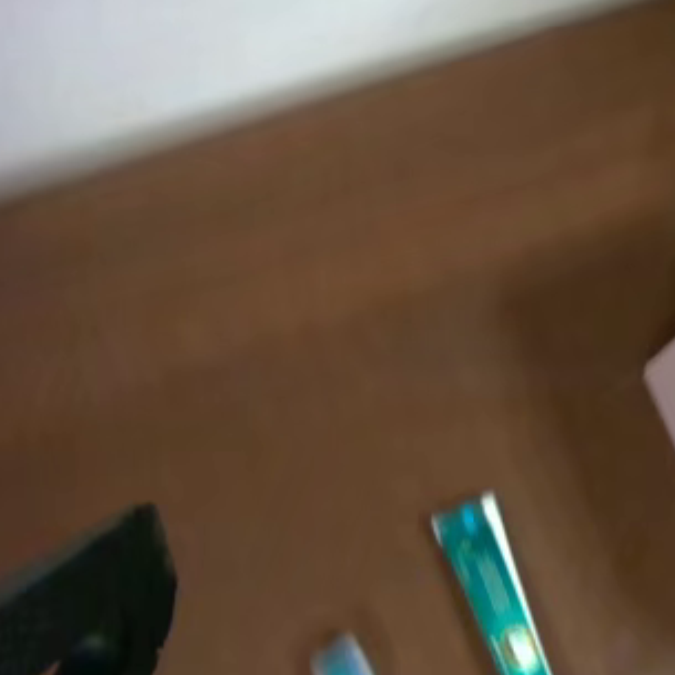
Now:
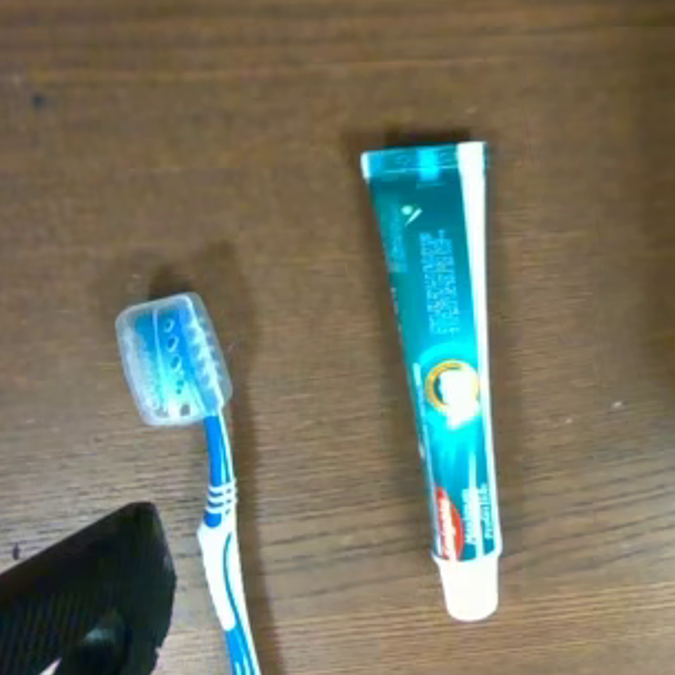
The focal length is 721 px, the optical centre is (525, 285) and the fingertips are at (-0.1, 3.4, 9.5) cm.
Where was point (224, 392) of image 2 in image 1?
out of view
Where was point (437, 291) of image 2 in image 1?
[493, 591]
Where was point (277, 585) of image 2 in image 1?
out of view
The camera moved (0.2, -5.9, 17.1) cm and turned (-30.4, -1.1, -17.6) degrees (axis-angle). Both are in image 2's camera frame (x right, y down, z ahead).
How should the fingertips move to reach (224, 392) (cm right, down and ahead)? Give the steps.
Same point in image 1: out of view, so can't triangulate
Depth ≈ 21.5 cm
Right of the camera = (x - centre x) * depth / focal length = (224 - 525) * 21.5 / 721 = -9.0 cm
Down from the camera = (y - centre y) * depth / focal length = (392 - 285) * 21.5 / 721 = 3.2 cm
Offset = (right, down, depth) - fingertips = (-9.0, 3.2, 21.5) - (-0.1, 3.4, 9.5) = (-8.9, -0.2, 12.0) cm
Between the fingers? no
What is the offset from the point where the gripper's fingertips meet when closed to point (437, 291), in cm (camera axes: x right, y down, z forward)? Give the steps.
Same point in image 1: (493, 591)
Lens distortion: small
Without the rotation = (493, 591) rotated by (30.4, 1.1, 17.6) degrees = (481, 177)
Shift in y = 177 - 291 = -114 px
Pixels from centre = 177 - 285 = -108 px
Depth = (focal length * move down - pixels from centre * move ahead) / shift = (721 * (-5.9) - (-108) * 17.1) / (-114) = (-4253.9 - (-1846.8)) / (-114) = -2407.1 / (-114) = 21.1 cm
Right of the camera = (x - centre x) * depth / focal length = (437 - 525) * 21.1 / 721 = -2.6 cm
Down from the camera = (y - centre y) * depth / focal length = (291 - 285) * 21.1 / 721 = 0.2 cm
Offset = (right, down, depth) - fingertips = (-2.6, 0.2, 21.1) - (-0.1, 3.4, 9.5) = (-2.5, -3.2, 11.6) cm
Between the fingers? no
